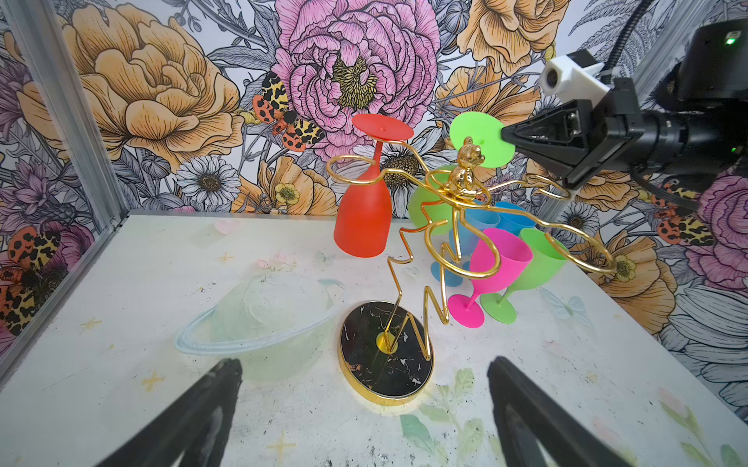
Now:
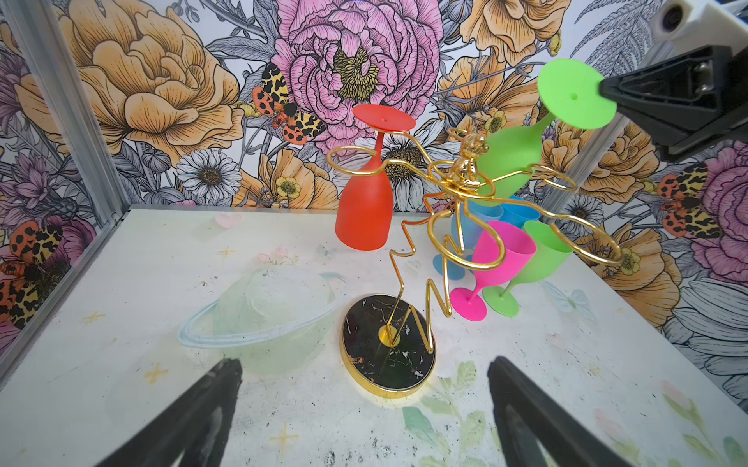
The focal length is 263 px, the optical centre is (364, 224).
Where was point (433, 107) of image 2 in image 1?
[430, 116]
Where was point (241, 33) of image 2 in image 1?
[242, 42]
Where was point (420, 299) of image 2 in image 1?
[417, 306]
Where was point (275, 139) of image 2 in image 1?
[274, 146]
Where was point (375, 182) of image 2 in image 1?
[374, 190]
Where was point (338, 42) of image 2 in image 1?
[337, 52]
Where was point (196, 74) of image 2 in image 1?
[197, 82]
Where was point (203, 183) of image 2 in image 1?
[202, 189]
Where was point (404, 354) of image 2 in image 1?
[402, 361]
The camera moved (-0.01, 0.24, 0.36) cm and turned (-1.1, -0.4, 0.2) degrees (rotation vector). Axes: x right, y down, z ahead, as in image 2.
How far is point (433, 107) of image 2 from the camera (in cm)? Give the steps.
In image 1: (430, 116)
Lens distortion: small
Without the rotation = (430, 116) rotated by (1.1, 0.4, -0.2) degrees = (432, 110)
Parallax in y = 110 - 107 = 3 px, too small to triangulate
Depth by eye ≈ 60.8 cm
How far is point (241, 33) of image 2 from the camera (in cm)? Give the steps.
In image 1: (242, 42)
Lens distortion: small, but non-square pixels can throw off triangulation
Depth by eye ≈ 45.8 cm
